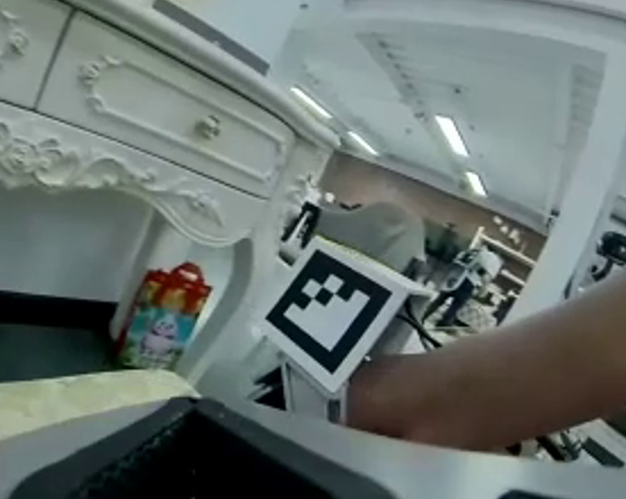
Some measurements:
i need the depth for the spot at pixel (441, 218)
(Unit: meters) 7.31
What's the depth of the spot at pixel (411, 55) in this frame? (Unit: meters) 3.68
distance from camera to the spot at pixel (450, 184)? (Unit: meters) 7.23
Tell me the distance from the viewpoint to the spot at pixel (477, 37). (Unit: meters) 2.55
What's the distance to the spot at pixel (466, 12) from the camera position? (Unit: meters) 2.43
